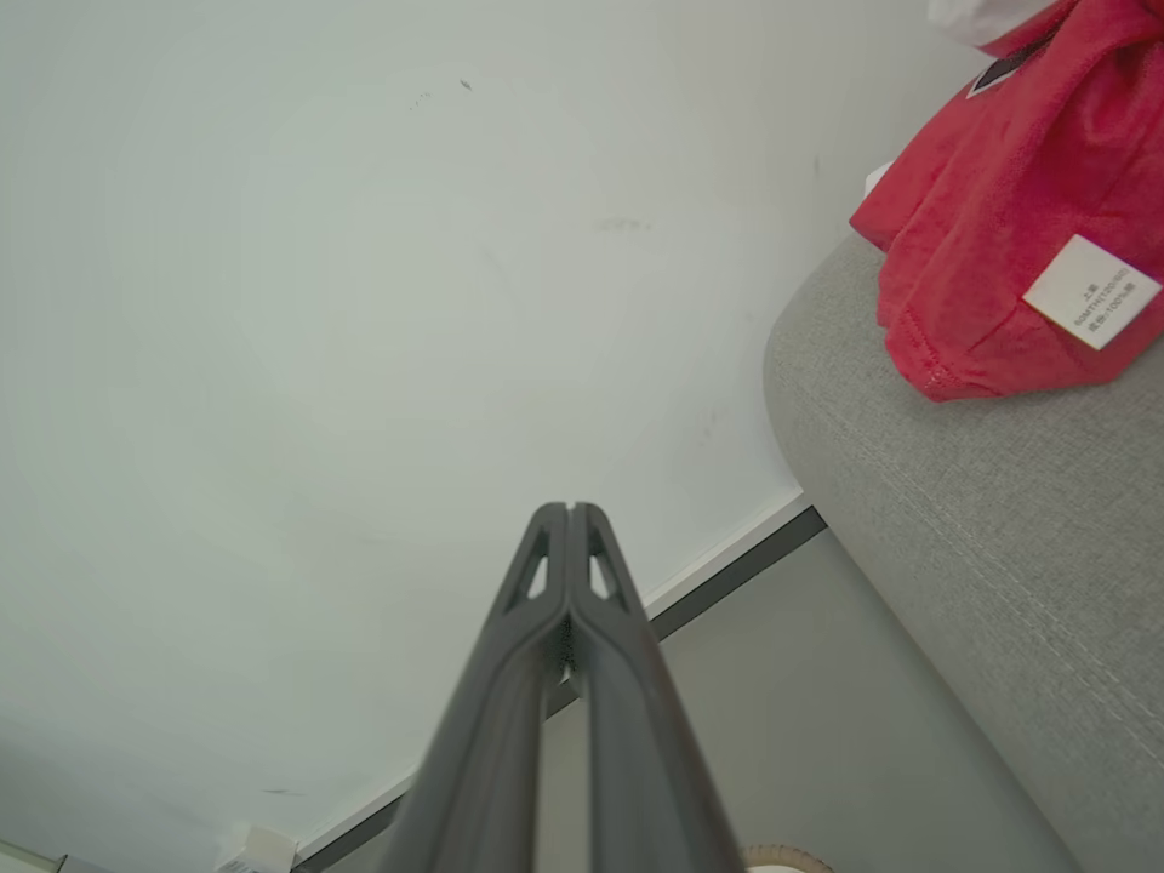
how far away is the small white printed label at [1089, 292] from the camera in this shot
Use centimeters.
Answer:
About 18.9 centimeters.
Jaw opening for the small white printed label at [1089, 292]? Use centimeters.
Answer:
About 3.1 centimeters.
